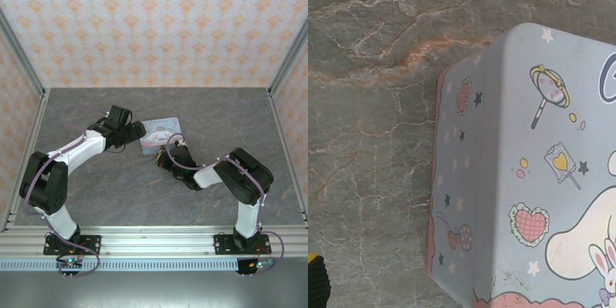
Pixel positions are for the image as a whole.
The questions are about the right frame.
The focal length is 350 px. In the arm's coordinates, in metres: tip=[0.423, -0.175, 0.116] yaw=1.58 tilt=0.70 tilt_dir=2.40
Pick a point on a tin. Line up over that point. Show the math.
Tin: at (543, 130)
Spot straight below the gripper: (376, 215)
Gap right in the picture ≈ 0.046 m
Gap up in the picture ≈ 0.040 m
Picture right, in the arm's axes = (cos(yaw), sin(yaw)) = (cos(1.58), sin(1.58)) = (-0.009, 1.000)
Picture up, in the arm's axes = (-sin(yaw), cos(yaw)) = (-1.000, -0.009)
Move = gap right · picture right + gap up · picture up = 0.046 · (-0.009, 1.000) + 0.040 · (-1.000, -0.009) = (-0.040, 0.046) m
New position = tip + move = (0.423, -0.175) + (-0.040, 0.046) = (0.383, -0.129) m
Length of the move = √((-0.040)² + 0.046²) = 0.061 m
Lined up before the move (within 0.02 m)? 0.061 ≥ 0.02, so no
